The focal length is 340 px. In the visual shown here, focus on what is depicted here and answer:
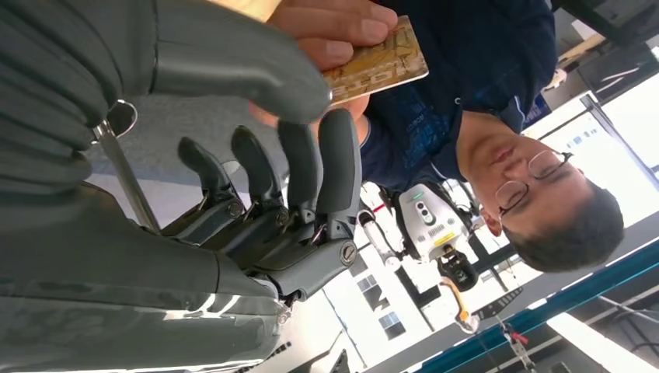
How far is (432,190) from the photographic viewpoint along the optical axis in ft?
5.841

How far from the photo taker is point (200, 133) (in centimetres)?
205.9

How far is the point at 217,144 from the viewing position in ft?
7.554
